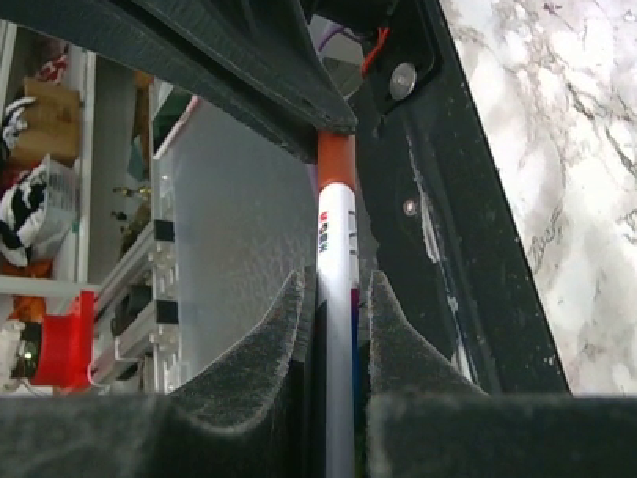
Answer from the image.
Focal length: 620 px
What's the z-distance of pixel x=169, y=77 from the camera? Tell me briefly. Roughly 0.18 m from the viewpoint.
camera to pixel x=18, y=165 distance pls
Tell me briefly. Maybe 2.16 m.
is pixel x=36, y=297 more distant from the lens than pixel x=537, y=367
Yes or no? Yes
how far away is pixel x=107, y=88 from the camera in this shot
Answer in a sentence. It's 2.81 m away.
Say how far pixel x=107, y=88 is from pixel x=36, y=297. Tell me briefly. Somewhere around 1.12 m.
How long would a straight line from pixel x=104, y=263 to pixel x=18, y=165 be? Tell me briefly. roughly 0.45 m
